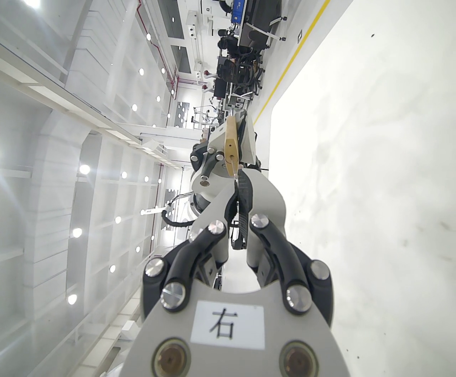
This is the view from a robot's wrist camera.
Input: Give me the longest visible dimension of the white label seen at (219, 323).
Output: Approx. 0.9 inches
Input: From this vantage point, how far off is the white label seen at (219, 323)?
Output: Approx. 2.1 inches
